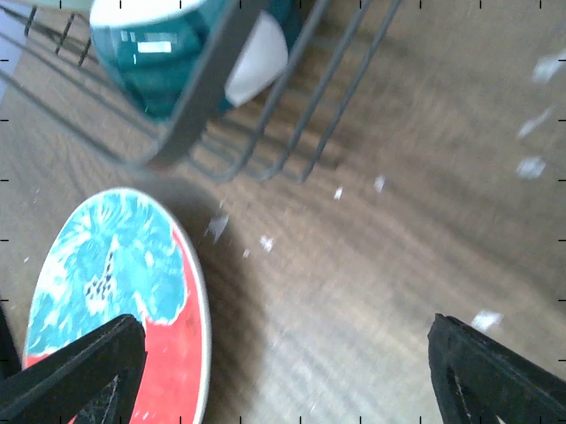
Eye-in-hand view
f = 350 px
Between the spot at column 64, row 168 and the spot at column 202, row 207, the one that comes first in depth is the spot at column 202, row 207.
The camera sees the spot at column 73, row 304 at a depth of 11.5 in.
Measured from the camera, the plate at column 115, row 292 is 10.4 in away.
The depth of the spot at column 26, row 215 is 15.8 in.
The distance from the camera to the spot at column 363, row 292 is 6.8 in.
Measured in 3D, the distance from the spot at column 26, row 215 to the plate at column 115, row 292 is 9.0 in.
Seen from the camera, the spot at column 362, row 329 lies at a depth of 6.7 in.
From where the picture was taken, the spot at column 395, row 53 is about 7.3 in away.
